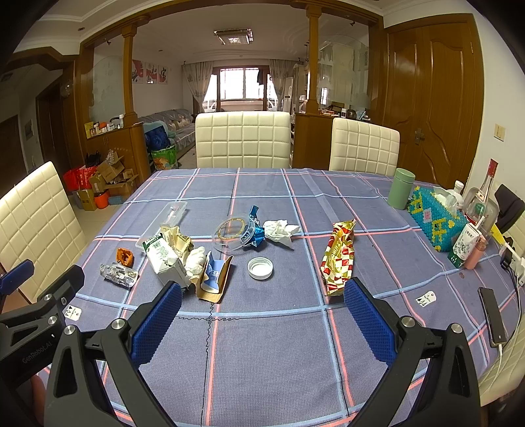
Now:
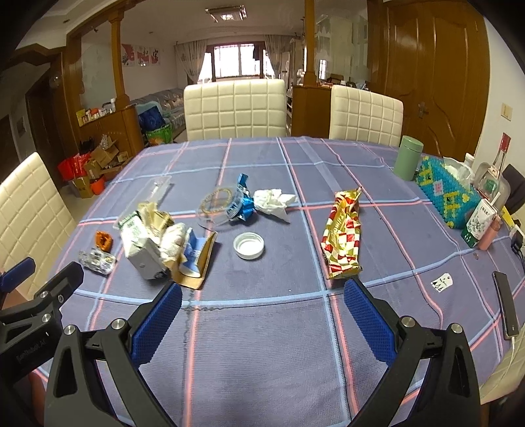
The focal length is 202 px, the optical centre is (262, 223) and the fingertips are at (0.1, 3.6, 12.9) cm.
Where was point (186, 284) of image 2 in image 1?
[207, 298]
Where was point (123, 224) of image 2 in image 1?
[149, 244]
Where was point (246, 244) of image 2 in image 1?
[258, 267]
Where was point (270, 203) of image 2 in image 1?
[278, 233]
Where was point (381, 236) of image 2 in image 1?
[372, 261]
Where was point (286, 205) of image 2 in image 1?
[291, 234]
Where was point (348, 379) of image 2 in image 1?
[344, 376]
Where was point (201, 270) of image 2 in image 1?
[221, 287]
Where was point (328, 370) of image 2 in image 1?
[326, 369]
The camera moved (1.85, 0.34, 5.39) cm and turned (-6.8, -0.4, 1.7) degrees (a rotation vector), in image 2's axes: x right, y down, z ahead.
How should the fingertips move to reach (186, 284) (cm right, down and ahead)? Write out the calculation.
In image 1: (207, 298)
Lens distortion: too large to triangulate
Estimated depth ≈ 23.3 cm
Right of the camera ≈ -9.5 cm
Down from the camera ≈ 7.6 cm
From the fingertips = (right, down, depth) − fingertips = (-9.5, 7.6, 23.3) − (0.1, 3.6, 12.9) = (-9.6, 4.0, 10.4) cm
Would the fingertips close on that exact spot? no
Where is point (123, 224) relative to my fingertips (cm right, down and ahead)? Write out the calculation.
In image 1: (149, 244)
Lens distortion: too large to triangulate
Estimated depth ≈ 24.7 cm
Right of the camera ≈ -20.5 cm
Down from the camera ≈ 0.2 cm
From the fingertips = (right, down, depth) − fingertips = (-20.5, 0.2, 24.7) − (0.1, 3.6, 12.9) = (-20.6, -3.4, 11.8) cm
Would the fingertips close on that exact spot? no
